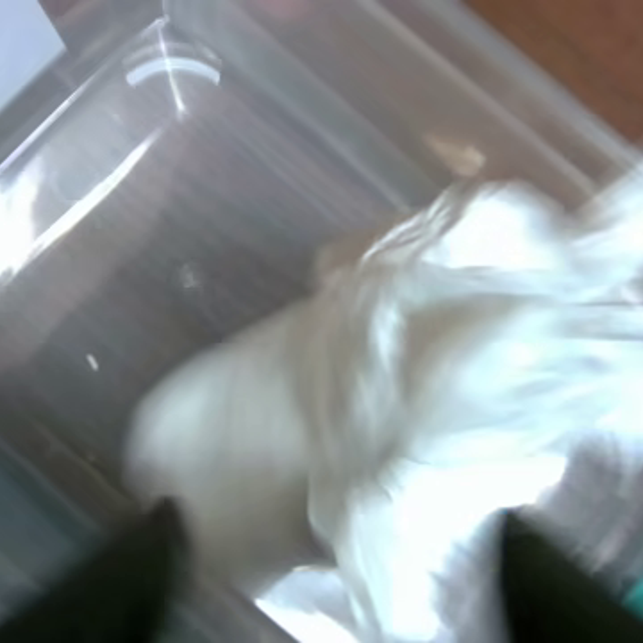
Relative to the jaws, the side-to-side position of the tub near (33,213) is 0.12 m left.
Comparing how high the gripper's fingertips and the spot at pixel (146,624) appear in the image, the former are higher.
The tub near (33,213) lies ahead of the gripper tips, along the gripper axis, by 0.16 m.
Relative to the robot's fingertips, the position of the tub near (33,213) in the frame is higher.
